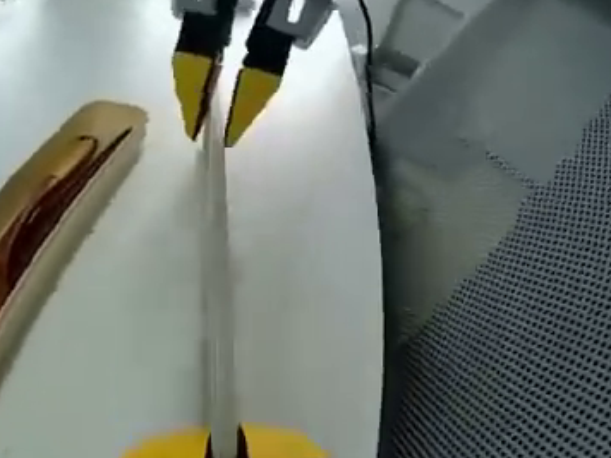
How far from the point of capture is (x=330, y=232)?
234 millimetres

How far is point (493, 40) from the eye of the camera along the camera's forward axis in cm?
25.0

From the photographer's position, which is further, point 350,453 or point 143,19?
point 143,19

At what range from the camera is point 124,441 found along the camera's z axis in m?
0.112

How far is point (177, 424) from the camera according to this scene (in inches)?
4.96

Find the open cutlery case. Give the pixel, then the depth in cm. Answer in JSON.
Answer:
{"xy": [6, 268], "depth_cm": 12.5}

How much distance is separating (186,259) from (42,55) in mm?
347

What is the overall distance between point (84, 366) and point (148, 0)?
67.0 cm

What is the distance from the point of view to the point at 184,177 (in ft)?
0.742

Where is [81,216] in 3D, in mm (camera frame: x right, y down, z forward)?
(-121, -9, 171)

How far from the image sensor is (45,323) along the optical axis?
13.1cm

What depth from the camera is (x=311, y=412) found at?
0.492ft

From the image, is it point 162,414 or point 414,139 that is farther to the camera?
point 414,139

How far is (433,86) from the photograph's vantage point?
0.301 m

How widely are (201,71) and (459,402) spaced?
0.219 metres

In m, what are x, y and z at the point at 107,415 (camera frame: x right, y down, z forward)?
(-0.078, 0.076, 0.116)

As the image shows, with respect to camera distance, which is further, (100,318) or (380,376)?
(380,376)

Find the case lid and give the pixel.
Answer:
[213,295]

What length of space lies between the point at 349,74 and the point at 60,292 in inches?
17.54
